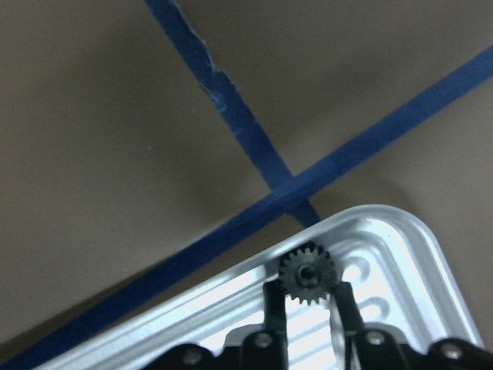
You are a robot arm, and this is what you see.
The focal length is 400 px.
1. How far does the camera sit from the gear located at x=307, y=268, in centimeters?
Approximately 15.3 cm.
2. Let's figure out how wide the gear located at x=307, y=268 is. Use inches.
0.8 in wide.
